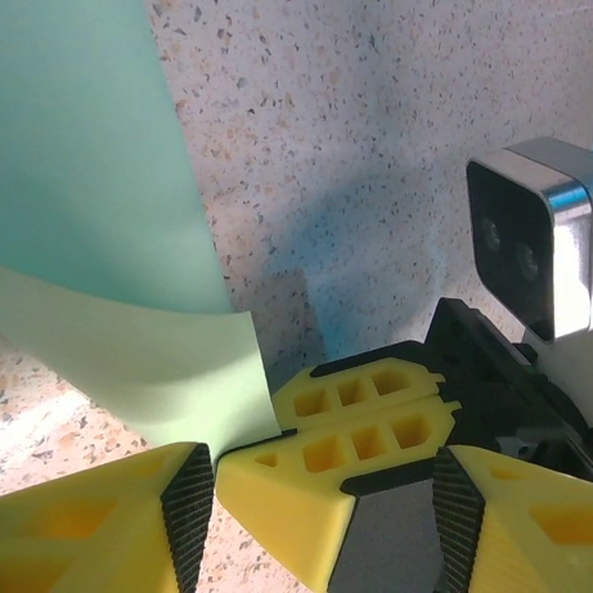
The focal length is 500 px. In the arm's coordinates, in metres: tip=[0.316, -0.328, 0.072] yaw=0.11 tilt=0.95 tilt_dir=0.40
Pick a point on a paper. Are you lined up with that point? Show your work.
Paper: at (180, 377)
Spot straight below the gripper: (156, 391)
Offset right in the image: about 0.005 m
Offset up in the image: about 0.002 m
Image right, in the arm's axes = (cos(yaw), sin(yaw)) = (cos(0.11), sin(0.11)) = (0.994, 0.110)
Image up, in the arm's axes = (-sin(yaw), cos(yaw)) = (-0.110, 0.994)
Move = offset right * image right + offset up * image up = 0.005 * (0.994, 0.110) + 0.002 * (-0.110, 0.994) = (0.005, 0.003) m
Target = tip + move = (0.316, -0.328) + (0.005, 0.003) = (0.321, -0.325) m
Distance to move = sqrt(0.005^2 + 0.003^2) = 0.006 m
Lined up (within 0.02 m)? 0.006 < 0.02, so yes
